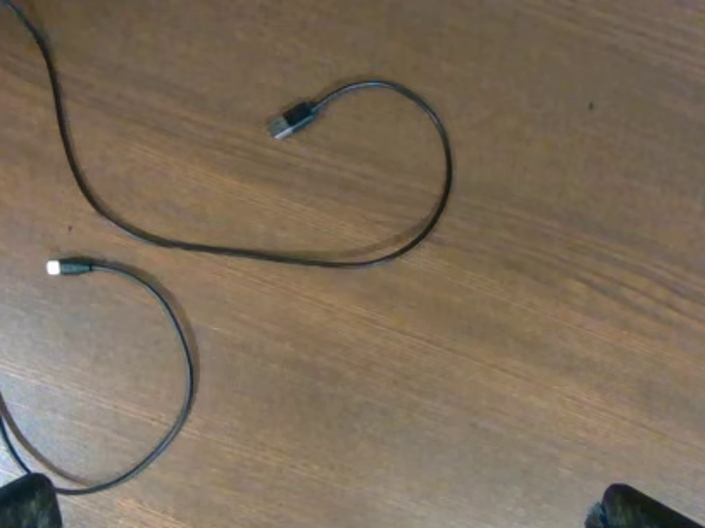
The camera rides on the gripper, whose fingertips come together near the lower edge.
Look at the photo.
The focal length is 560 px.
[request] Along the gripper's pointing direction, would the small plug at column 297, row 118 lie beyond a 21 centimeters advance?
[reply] Yes.
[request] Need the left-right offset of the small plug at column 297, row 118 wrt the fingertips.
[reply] Left: 2.8 centimeters.
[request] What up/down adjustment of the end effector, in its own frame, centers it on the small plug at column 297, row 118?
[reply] Up: 2.5 centimeters.
